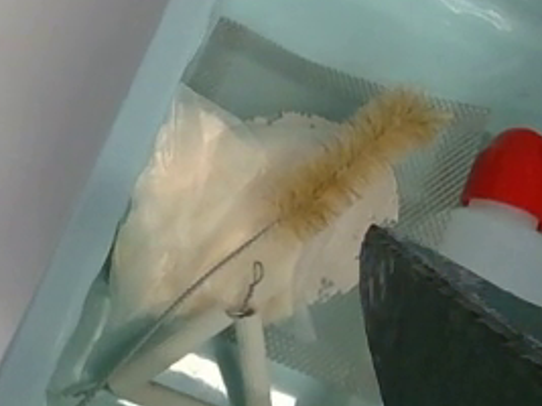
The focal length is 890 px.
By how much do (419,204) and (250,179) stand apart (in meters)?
0.077

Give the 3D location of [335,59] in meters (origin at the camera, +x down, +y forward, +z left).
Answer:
(-0.065, 0.403, -0.026)

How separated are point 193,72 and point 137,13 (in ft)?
0.119

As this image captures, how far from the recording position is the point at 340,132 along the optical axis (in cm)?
36.4

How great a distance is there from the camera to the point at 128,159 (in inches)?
8.90

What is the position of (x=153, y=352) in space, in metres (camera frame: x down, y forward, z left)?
(0.057, 0.342, 0.048)

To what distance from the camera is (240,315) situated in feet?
1.124

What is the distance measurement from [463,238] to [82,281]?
7.34 inches

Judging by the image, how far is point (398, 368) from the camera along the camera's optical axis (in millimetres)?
135

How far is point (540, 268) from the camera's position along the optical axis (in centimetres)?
36.5

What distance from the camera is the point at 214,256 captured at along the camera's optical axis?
33.6 cm

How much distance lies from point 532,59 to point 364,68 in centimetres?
8.2

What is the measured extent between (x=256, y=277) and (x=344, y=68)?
0.377 feet

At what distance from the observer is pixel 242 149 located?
0.350m

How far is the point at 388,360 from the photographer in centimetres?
13.9

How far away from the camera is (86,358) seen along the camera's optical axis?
0.348 m

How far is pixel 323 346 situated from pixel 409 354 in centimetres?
25.0

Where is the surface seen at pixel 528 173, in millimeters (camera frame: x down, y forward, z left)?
(-13, 375, -100)
